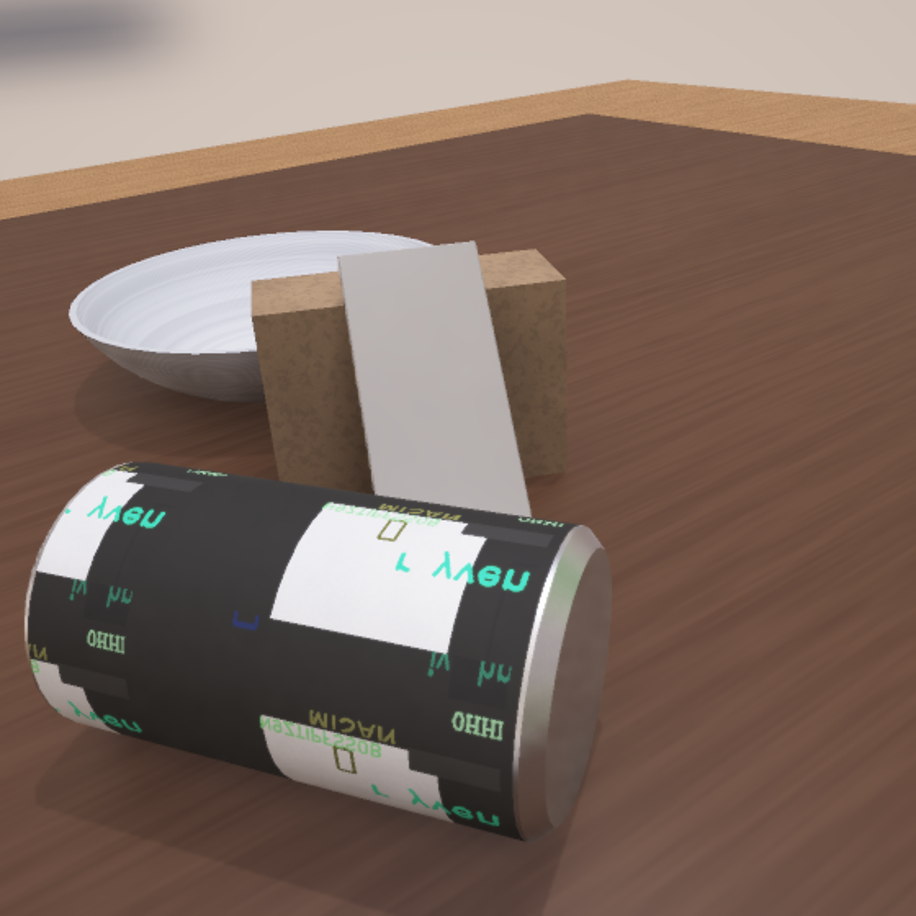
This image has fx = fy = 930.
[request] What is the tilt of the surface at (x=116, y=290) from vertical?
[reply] roughly 30°
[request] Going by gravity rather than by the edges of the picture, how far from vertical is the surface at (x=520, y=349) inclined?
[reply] roughly 0°
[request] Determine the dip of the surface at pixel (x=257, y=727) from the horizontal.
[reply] roughly 88°
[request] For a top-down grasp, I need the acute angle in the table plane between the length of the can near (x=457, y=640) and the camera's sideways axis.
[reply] roughly 20°
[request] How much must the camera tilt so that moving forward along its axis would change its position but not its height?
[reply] roughly 28°
